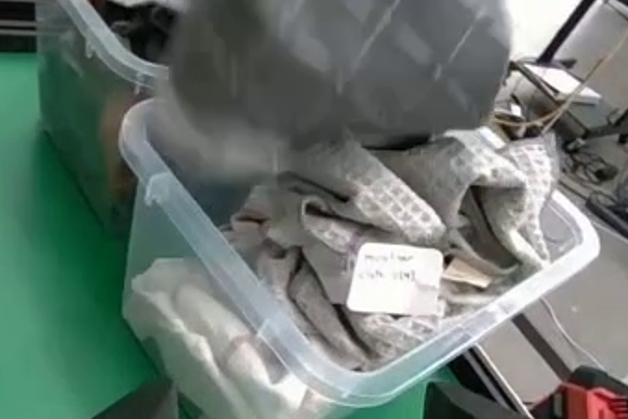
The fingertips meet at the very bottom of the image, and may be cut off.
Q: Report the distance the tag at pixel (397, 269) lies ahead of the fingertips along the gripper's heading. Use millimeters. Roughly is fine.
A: 122 mm.
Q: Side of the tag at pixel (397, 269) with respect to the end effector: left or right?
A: Right.
